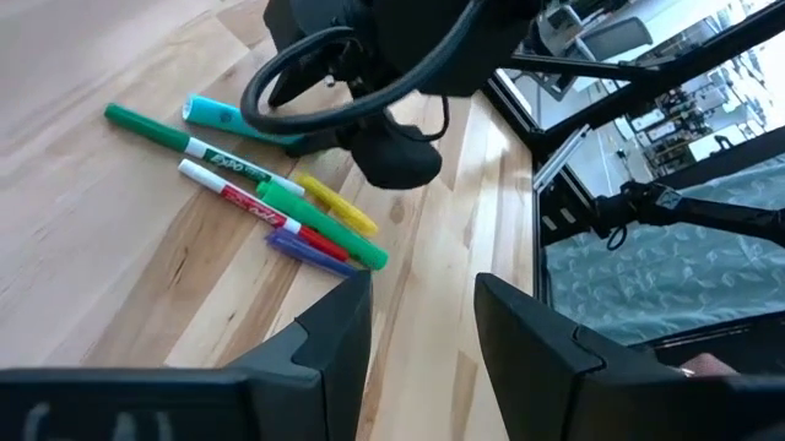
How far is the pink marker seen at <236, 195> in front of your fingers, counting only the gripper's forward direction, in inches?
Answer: The forward distance from the fingertips along the gripper's pointing direction to the pink marker seen at <236, 195> is 6.6in.
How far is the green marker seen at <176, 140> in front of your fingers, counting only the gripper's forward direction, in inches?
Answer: The forward distance from the fingertips along the gripper's pointing direction to the green marker seen at <176, 140> is 6.4in.
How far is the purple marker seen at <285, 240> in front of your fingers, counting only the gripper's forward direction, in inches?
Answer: The forward distance from the fingertips along the gripper's pointing direction to the purple marker seen at <285, 240> is 6.7in.
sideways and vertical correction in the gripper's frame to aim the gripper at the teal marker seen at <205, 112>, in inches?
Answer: The sideways and vertical offset from the gripper's axis to the teal marker seen at <205, 112> is 5.6in left and 1.4in up.
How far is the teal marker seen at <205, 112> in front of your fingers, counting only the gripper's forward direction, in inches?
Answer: The forward distance from the fingertips along the gripper's pointing direction to the teal marker seen at <205, 112> is 7.4in.
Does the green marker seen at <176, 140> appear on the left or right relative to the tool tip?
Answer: Relative to the end effector, the green marker seen at <176, 140> falls on the left.
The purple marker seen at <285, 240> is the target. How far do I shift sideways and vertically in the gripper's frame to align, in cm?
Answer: Aligning the claw with the purple marker seen at <285, 240> in gripper coordinates takes 9.1cm left and 5.5cm down.
